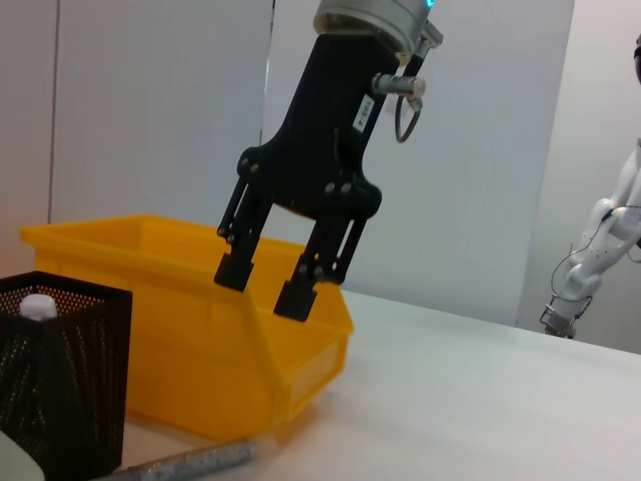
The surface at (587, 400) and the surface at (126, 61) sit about 55.2 centimeters from each other.
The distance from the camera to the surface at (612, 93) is 224.3 centimeters.
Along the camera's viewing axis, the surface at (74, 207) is 58.2 centimeters out.
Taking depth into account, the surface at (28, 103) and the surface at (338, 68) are 30.8 centimeters apart.
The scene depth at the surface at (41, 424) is 30.6 centimeters.
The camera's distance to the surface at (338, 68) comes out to 33.3 centimeters.
